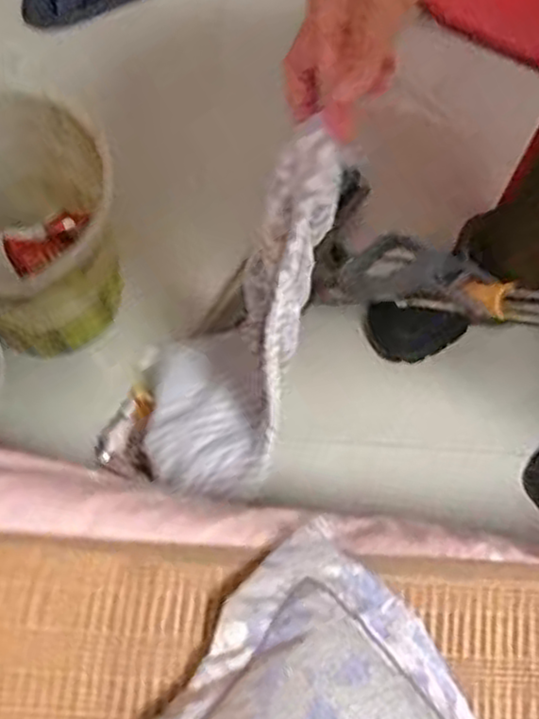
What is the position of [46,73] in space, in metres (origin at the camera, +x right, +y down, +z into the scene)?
(-0.356, -0.453, 1.184)

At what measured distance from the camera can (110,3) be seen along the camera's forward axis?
1.205 meters

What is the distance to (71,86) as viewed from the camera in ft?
3.956

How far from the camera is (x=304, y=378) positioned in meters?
0.969

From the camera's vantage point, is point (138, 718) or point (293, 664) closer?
point (293, 664)

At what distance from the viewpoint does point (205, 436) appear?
79.9cm

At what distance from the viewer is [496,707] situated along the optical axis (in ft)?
1.605

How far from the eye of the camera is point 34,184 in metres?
0.973

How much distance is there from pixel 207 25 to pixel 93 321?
24.41 inches

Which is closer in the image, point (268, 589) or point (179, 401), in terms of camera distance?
point (268, 589)

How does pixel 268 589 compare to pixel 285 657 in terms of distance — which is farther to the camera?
pixel 268 589

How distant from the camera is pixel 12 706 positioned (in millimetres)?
462

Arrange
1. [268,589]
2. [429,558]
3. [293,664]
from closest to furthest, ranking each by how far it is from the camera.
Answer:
[293,664], [268,589], [429,558]

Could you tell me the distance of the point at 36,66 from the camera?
1.177m

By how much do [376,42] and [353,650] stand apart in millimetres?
324

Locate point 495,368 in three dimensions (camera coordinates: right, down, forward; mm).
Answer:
(307, 13, 1038)

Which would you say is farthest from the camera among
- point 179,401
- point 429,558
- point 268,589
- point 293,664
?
point 179,401

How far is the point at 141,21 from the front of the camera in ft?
4.020

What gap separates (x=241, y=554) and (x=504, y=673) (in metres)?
0.189

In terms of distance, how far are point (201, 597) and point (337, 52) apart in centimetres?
34.0

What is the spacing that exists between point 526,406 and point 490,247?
0.295 meters

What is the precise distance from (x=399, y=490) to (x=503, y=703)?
44.4 centimetres

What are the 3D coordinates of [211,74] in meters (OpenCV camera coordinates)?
(-0.101, -0.488, 1.292)
